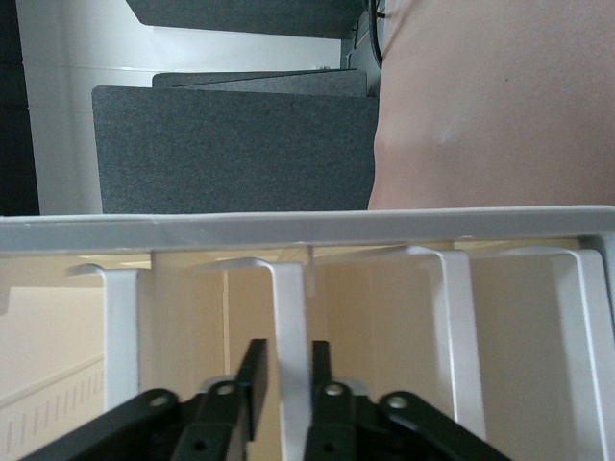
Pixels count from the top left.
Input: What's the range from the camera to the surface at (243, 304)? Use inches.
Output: about 9.6 inches
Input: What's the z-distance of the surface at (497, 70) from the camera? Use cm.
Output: about 27.2 centimeters
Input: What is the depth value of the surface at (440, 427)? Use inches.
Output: about 3.9 inches
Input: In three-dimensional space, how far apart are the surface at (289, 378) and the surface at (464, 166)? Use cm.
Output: about 25.4 centimeters
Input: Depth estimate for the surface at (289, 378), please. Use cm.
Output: about 13.6 centimeters
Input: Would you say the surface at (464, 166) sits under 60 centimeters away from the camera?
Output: yep
